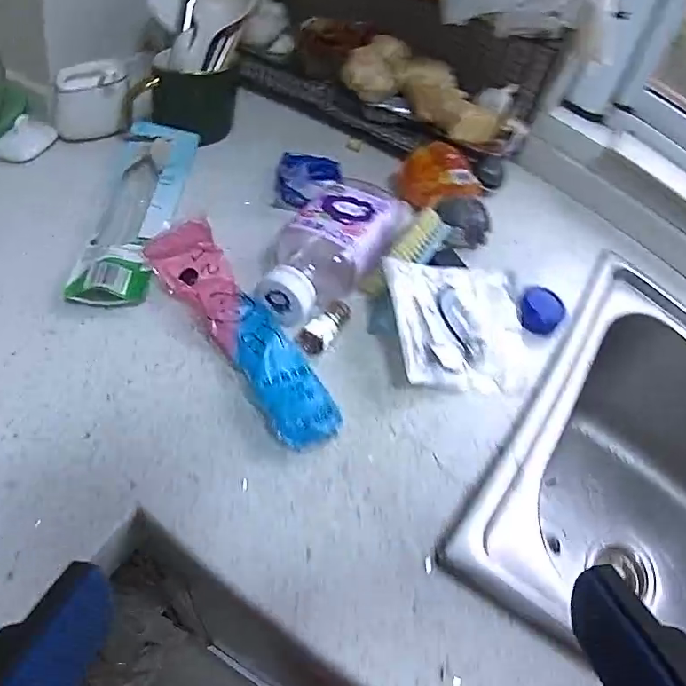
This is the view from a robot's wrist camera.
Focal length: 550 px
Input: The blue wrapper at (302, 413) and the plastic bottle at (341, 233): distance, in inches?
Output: About 5.2 inches.
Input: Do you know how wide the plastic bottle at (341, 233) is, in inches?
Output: About 2.5 inches.
